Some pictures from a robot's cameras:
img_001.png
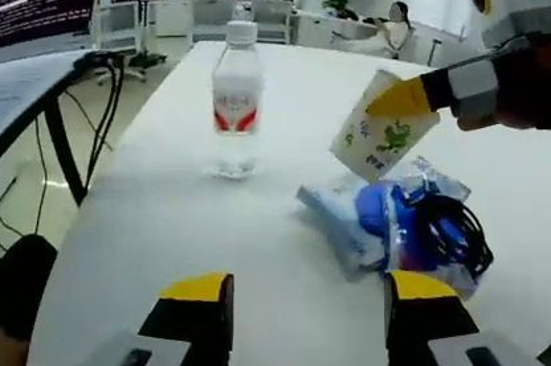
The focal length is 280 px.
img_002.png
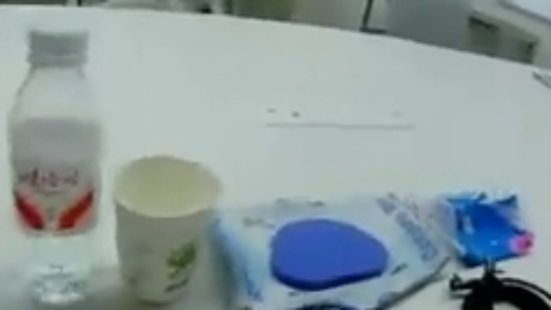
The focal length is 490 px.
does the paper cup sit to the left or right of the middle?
left
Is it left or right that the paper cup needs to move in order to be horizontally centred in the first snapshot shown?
left
